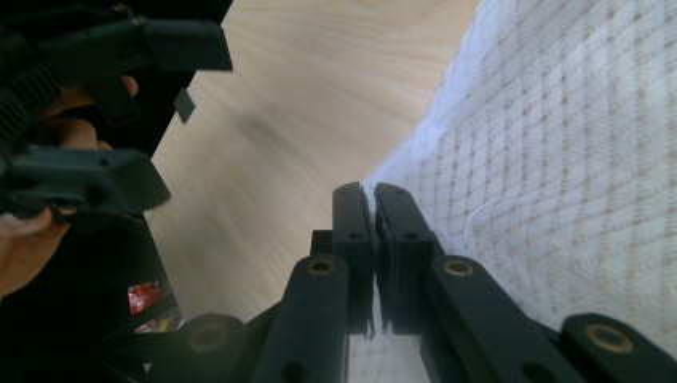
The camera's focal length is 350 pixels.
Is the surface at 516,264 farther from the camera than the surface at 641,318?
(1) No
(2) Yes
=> (2) Yes
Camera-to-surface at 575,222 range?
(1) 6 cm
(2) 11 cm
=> (2) 11 cm
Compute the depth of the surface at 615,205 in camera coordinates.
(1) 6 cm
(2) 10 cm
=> (2) 10 cm
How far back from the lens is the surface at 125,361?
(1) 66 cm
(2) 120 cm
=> (2) 120 cm
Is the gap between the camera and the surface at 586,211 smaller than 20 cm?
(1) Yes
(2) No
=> (1) Yes
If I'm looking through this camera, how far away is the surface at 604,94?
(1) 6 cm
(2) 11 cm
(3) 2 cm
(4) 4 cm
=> (2) 11 cm
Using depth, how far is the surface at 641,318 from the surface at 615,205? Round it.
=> 3 cm
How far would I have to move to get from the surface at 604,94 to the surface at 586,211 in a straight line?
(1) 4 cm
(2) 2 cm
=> (1) 4 cm
